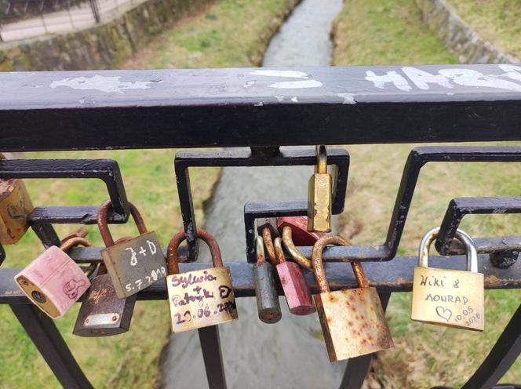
The larger object between the padlock located at (348, 312) and the red padlock located at (293, 283) turns out to be the padlock.
The pink padlock located at (55, 278) is approximately four centimetres in width.
The real width of the padlock located at (348, 312) is roughly four centimetres.
Judging by eye, the pink padlock located at (55, 278) is thirty-four centimetres from the camera.
